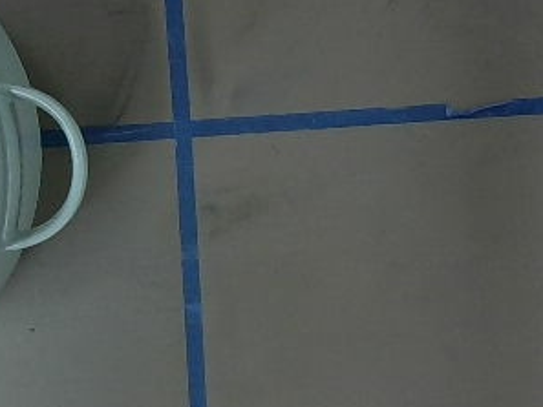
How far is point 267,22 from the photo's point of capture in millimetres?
474

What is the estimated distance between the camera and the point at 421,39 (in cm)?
48.6

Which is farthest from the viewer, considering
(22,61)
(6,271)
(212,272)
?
(212,272)

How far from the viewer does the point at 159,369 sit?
19.66 inches

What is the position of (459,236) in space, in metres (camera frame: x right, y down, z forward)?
(0.110, 0.019, 0.508)

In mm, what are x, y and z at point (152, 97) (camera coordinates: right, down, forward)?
(-67, -60, 473)

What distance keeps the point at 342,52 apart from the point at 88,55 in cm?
14.5

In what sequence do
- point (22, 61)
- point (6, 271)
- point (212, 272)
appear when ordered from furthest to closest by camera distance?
1. point (212, 272)
2. point (22, 61)
3. point (6, 271)

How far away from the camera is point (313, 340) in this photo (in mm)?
507

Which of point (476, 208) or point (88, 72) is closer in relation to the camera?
point (88, 72)

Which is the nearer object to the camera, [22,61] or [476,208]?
[22,61]

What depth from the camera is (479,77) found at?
494mm

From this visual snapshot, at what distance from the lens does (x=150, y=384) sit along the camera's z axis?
50.0cm

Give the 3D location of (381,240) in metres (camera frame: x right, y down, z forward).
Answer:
(0.064, 0.021, 0.502)

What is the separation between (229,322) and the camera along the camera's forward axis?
500mm

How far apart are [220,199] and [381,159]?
96 millimetres

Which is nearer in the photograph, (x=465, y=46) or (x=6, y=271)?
(x=6, y=271)

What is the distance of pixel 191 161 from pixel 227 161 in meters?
0.02

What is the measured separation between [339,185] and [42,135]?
172mm

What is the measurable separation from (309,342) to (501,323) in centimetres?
11.5

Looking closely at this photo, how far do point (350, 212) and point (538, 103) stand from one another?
0.13 m

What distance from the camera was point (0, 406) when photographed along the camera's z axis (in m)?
0.49

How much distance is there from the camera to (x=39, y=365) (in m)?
0.49
